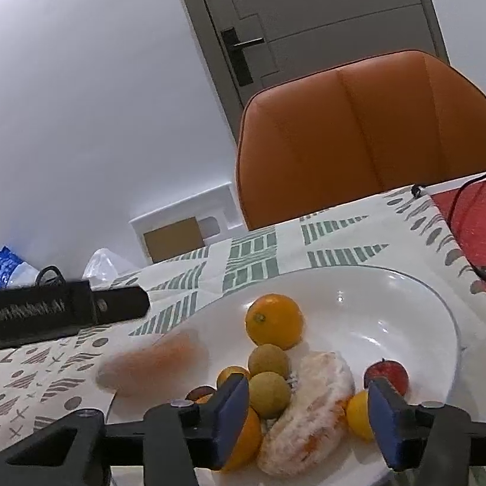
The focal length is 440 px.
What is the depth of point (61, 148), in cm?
158.0
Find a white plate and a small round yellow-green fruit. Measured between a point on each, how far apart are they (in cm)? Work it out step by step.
White plate: at (367, 313), depth ≈ 27.4 cm
Small round yellow-green fruit: at (268, 394), depth ≈ 23.0 cm
Gap across the image ≈ 7.0 cm
Depth gap = 27.4 − 23.0 = 4.4 cm
Straight-line distance = √(gap across the image² + depth gap²) = √(7.0² + 4.4²) = 8.3 cm
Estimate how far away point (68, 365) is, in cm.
37.1
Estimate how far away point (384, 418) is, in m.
0.103
